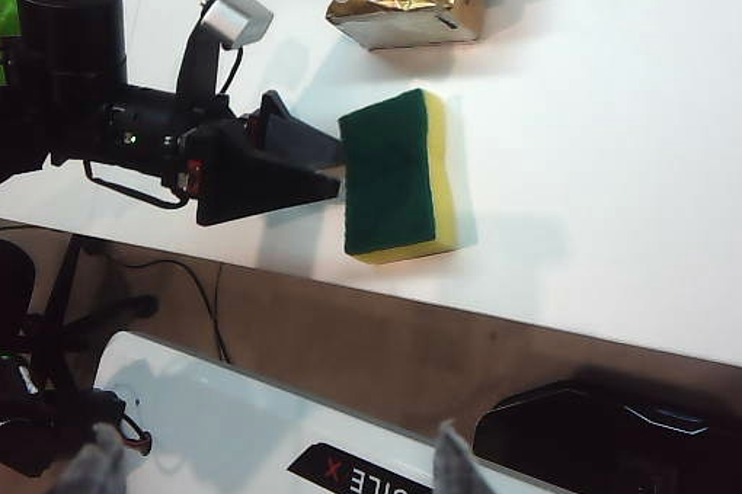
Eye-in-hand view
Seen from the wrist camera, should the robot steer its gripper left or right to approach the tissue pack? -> Right.
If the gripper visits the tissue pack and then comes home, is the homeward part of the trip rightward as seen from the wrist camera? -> No.
